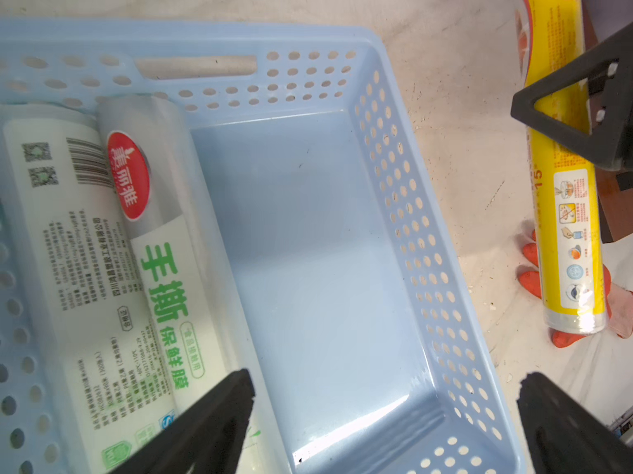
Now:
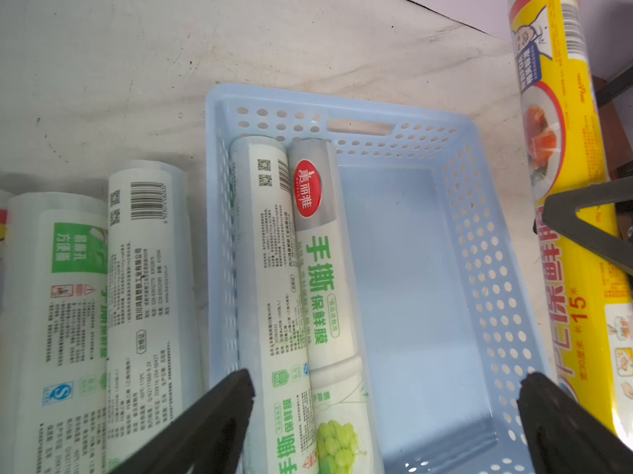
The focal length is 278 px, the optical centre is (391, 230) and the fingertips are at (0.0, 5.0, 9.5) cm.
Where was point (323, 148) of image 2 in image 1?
[148, 108]
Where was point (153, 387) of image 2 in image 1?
out of view
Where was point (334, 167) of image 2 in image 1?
[177, 134]
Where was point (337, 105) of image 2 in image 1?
[141, 36]
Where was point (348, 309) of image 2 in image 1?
[216, 335]
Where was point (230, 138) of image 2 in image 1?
out of view
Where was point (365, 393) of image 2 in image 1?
[256, 431]
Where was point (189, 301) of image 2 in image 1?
out of view
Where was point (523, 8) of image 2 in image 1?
out of view
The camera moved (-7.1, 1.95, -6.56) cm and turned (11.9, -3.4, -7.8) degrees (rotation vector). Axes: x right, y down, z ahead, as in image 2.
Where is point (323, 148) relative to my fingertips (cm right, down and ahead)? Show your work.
Same point in image 1: (148, 108)
Lens distortion: small
Without the rotation = (148, 108) rotated by (-11.9, 3.4, 7.8) degrees = (204, 149)
Shift in x = 204 - 323 = -119 px
Pixels from centre = 204 - 391 = -187 px
Depth = (focal length * move right - pixels from centre * move ahead) / shift = (278 * (-7.1) - (-187) * (-6.56)) / (-119) = (-1973.8 - 1226.72) / (-119) = -3200.52 / (-119) = 26.9 cm
Right of the camera ~ -6.6 cm
Down from the camera ~ -7.4 cm
From the fingertips = (right, down, depth) - fingertips = (-6.6, -7.4, 26.9) - (0.0, 5.0, 9.5) = (-6.6, -12.4, 17.4) cm
Between the fingers? no
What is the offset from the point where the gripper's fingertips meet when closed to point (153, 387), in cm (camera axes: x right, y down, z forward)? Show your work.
Same point in image 1: out of view, so can't triangulate
Depth ~ 16.9 cm
Right of the camera ~ -14.5 cm
Down from the camera ~ 9.0 cm
From the fingertips = (right, down, depth) - fingertips = (-14.5, 9.0, 16.9) - (0.0, 5.0, 9.5) = (-14.5, 4.0, 7.4) cm
Between the fingers? no
